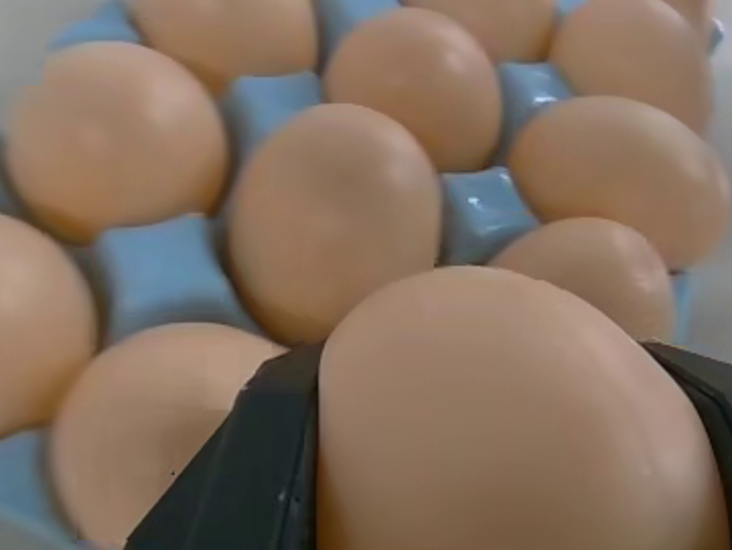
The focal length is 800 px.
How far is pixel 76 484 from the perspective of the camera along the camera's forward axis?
4.58 inches

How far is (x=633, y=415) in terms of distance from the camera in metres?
0.069

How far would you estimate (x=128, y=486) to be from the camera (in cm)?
11.3

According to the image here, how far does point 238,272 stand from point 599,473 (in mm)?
98

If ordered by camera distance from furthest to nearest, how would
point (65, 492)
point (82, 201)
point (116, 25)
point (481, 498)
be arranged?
point (116, 25)
point (82, 201)
point (65, 492)
point (481, 498)

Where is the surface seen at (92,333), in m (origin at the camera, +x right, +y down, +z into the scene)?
(-0.045, 0.010, 0.136)

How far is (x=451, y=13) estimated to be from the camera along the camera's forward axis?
203 millimetres

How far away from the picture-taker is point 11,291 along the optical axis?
0.124 meters

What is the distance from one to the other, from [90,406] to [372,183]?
0.061 m

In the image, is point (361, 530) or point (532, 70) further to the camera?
point (532, 70)

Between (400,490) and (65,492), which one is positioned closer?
(400,490)

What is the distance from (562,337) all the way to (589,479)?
1.4cm

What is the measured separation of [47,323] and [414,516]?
8.0 centimetres

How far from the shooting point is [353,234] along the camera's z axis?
145 mm

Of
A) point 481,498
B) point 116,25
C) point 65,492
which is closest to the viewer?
point 481,498

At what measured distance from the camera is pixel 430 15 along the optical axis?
17.8cm

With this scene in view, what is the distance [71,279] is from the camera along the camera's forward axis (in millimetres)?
136

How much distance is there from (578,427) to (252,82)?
126 mm

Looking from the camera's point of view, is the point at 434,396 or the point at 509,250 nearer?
the point at 434,396

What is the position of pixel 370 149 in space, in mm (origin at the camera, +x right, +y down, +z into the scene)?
(1, -23, 147)

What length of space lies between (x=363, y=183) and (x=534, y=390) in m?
0.081

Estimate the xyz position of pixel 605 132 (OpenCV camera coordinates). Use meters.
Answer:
(0.051, -0.030, 0.167)

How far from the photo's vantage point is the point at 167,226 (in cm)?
14.8
